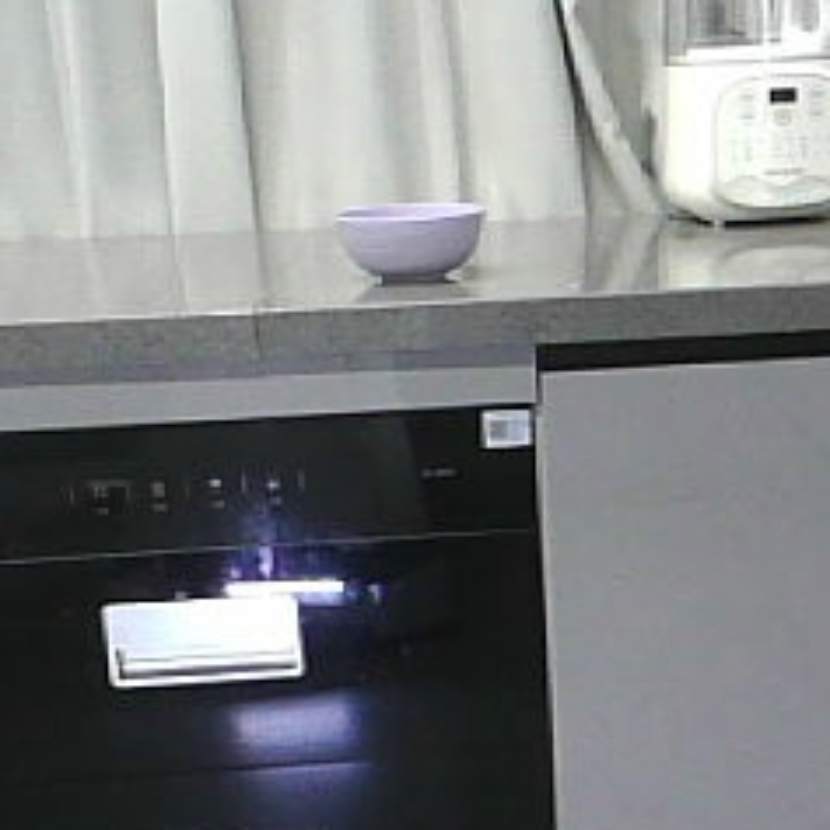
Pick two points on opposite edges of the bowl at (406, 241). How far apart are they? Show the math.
Actual span ≈ 11.3 cm
Edges: (341, 241), (474, 241)
Apparent span = 474 - 341 = 133 px
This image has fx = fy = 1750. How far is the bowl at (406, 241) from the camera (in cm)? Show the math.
Depth = focal length × actual span / apparent span = 1750 × 11.3 / 133 = 148.7 cm
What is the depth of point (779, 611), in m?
1.536
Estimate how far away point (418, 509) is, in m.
1.485
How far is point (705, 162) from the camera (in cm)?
183.3
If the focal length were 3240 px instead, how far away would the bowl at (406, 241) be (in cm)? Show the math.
Depth = focal length × actual span / apparent span = 3240 × 11.3 / 133 = 275.3 cm
